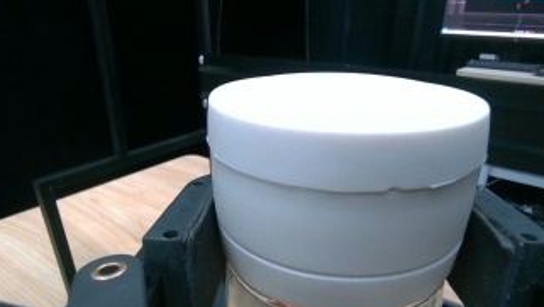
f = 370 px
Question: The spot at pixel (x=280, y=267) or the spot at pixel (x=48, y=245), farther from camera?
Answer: The farther one is the spot at pixel (x=48, y=245).

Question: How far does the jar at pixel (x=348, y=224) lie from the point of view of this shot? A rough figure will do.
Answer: Approximately 62 mm.

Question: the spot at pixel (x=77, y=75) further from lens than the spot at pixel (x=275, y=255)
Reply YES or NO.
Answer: YES

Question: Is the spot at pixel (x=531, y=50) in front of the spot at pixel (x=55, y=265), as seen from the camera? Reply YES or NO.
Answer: NO

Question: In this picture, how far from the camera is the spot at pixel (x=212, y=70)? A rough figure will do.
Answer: The depth is 390 mm.

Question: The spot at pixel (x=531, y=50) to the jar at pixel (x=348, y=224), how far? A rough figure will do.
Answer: That's roughly 1796 mm.

